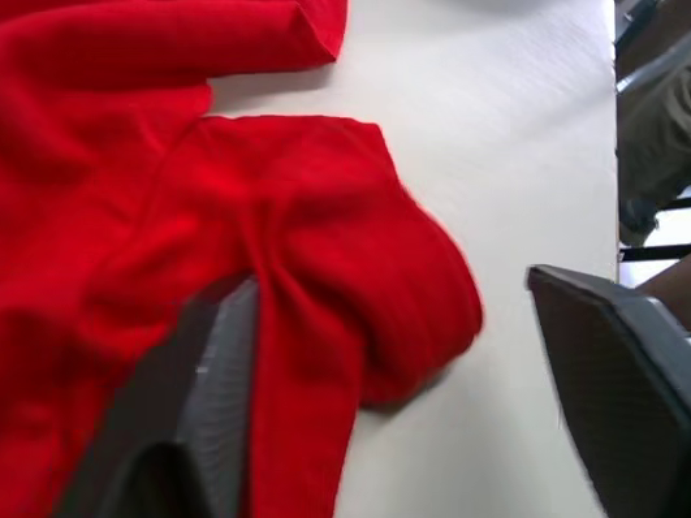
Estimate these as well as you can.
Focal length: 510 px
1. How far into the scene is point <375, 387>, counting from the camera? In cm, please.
9.7cm
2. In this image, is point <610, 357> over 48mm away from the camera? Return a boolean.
true
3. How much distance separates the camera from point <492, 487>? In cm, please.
10.6cm
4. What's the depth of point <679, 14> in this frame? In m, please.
0.990m
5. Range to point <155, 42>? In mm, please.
113mm
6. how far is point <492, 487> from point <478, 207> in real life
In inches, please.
2.9in
